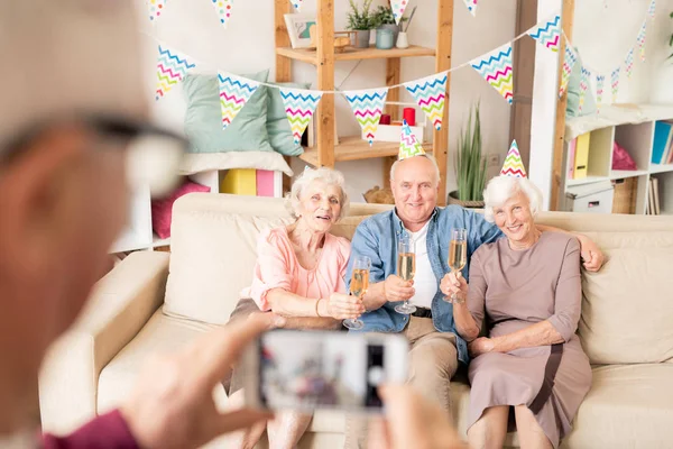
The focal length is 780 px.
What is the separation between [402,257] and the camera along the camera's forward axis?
2303 millimetres

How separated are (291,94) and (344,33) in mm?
676

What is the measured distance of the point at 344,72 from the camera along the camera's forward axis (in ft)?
14.1

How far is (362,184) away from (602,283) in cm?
220

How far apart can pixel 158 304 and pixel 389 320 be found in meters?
0.90

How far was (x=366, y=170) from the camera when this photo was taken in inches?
178

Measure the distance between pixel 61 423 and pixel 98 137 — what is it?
2375mm

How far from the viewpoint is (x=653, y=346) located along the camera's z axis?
2.46m

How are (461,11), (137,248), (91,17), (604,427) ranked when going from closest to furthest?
(91,17) < (604,427) < (137,248) < (461,11)

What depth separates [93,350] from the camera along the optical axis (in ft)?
7.72

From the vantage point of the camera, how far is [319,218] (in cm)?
256

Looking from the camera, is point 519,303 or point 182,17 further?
point 182,17

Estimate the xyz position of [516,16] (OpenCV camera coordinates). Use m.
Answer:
(1.11, -1.28, 4.84)

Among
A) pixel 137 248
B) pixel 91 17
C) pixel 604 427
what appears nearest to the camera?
pixel 91 17

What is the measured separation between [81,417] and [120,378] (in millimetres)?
167

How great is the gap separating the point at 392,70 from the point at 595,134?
119cm

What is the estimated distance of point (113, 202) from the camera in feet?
0.74

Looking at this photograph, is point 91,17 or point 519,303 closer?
point 91,17

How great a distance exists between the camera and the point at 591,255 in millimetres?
2479

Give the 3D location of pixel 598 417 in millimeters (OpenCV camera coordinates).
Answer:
(744, 547, 2229)

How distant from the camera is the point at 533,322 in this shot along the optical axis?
8.09 feet

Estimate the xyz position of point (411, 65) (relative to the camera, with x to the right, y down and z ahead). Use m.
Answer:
(0.43, -0.91, 4.49)
